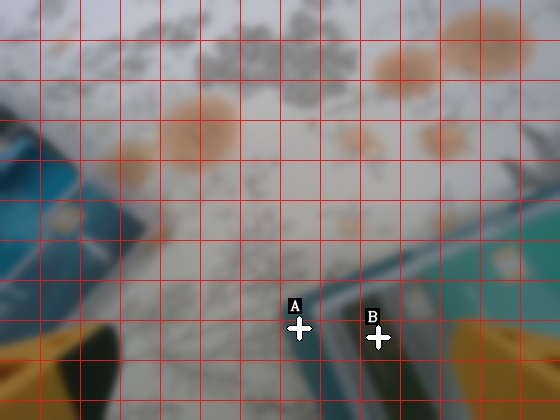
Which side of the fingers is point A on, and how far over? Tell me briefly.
0.7 cm to the right, more or less.

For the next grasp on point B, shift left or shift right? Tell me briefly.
Right, no doubt.

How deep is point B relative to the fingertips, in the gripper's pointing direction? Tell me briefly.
Close to 2.5 cm.

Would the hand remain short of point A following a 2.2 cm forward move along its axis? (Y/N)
Y

